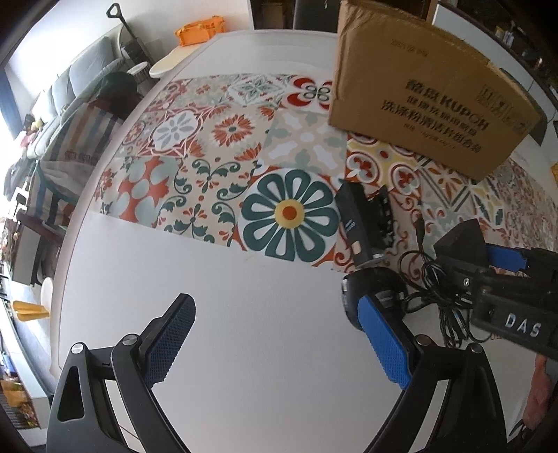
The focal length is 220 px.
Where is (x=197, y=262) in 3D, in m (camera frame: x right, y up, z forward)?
(-0.072, -0.024, 0.186)

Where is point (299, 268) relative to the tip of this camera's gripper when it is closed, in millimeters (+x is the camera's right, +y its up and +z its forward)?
(19, 8, 48)

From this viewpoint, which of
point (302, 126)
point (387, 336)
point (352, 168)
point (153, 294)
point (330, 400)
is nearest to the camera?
point (387, 336)

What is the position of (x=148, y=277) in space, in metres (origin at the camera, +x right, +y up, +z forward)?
(-0.128, -0.041, 0.184)

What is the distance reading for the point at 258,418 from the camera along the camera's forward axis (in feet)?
0.455

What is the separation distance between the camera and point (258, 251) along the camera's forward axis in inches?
7.31

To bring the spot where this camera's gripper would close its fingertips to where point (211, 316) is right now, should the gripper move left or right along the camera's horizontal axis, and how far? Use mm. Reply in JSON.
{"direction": "left", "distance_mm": 56}

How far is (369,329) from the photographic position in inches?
3.70

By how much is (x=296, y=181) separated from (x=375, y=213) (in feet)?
0.270

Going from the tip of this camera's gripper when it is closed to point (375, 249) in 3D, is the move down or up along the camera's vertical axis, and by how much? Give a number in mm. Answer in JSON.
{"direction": "up", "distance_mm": 25}

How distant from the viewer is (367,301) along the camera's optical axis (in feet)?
0.324

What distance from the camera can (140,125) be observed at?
26.3cm

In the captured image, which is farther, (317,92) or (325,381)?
(317,92)

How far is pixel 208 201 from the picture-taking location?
0.205 metres

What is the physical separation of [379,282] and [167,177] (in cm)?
24.0

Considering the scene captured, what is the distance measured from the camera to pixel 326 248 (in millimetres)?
182

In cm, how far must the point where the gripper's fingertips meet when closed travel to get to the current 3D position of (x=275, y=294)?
4.5

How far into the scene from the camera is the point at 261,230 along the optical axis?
19.1 cm

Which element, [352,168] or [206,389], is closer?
[206,389]

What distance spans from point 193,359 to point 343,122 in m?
0.283

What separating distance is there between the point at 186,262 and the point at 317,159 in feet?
0.545

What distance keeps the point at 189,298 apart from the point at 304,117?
0.778 ft

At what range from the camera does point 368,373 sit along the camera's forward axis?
0.476 ft

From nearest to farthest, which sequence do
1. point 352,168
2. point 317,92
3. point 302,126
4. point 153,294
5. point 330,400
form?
point 330,400, point 153,294, point 352,168, point 302,126, point 317,92

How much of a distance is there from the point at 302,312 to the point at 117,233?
0.730 feet

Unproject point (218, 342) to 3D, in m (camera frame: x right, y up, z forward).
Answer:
(-0.050, -0.090, 0.163)

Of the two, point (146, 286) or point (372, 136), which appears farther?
point (372, 136)
